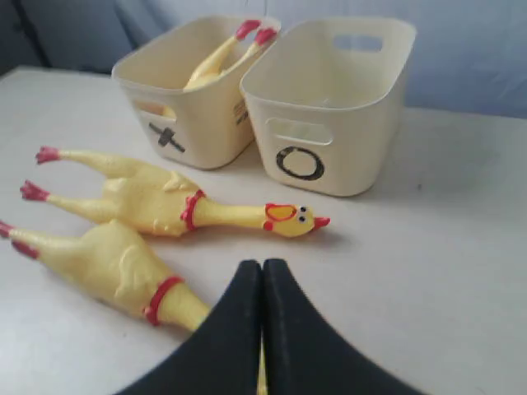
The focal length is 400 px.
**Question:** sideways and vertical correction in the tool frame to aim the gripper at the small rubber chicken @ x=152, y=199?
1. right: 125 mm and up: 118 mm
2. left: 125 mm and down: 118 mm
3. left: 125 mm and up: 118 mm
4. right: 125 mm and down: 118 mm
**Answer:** 2

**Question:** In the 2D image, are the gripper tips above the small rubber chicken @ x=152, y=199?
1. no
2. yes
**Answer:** 1

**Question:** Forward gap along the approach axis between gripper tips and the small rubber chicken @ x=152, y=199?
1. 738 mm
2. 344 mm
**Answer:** 2

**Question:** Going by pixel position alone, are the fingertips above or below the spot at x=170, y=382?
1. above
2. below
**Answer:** 1

